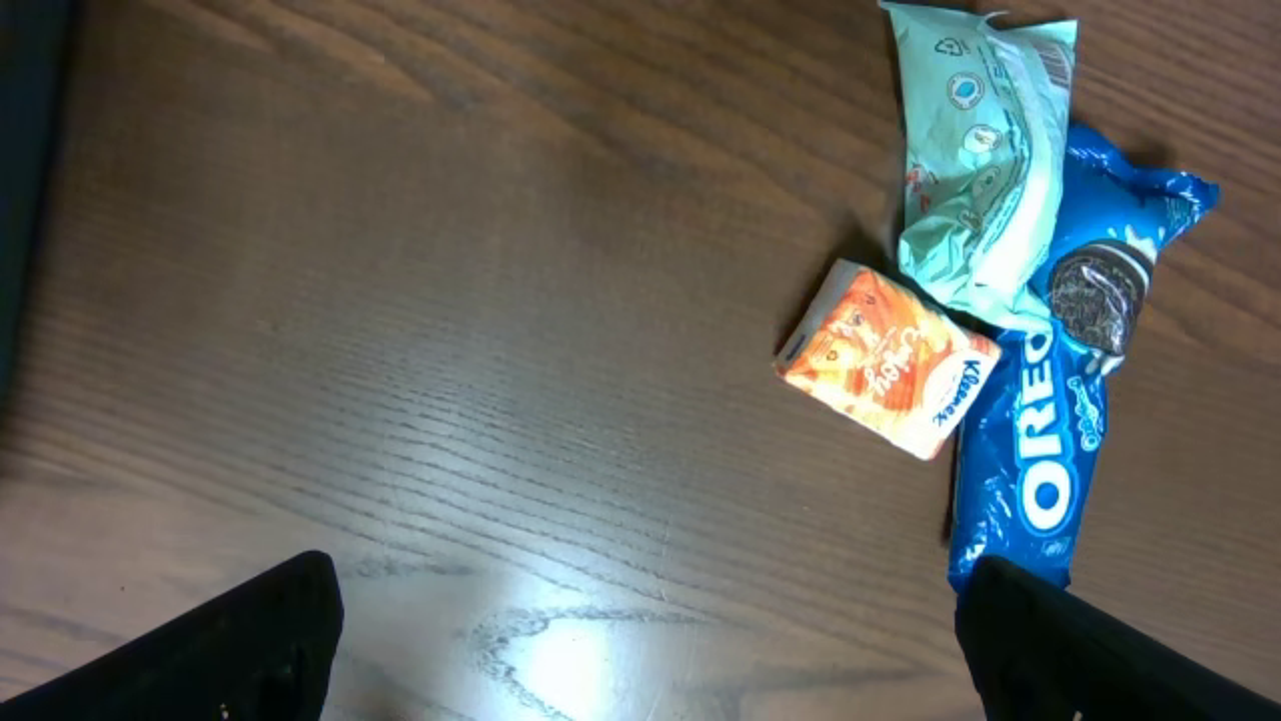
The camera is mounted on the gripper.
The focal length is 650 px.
Does the left side of the frame lie nearer to the pale teal foil packet at (985,73) than the right side does?
=> no
Is the pale teal foil packet at (985,73) closest to the left or right edge of the photo?
=> right
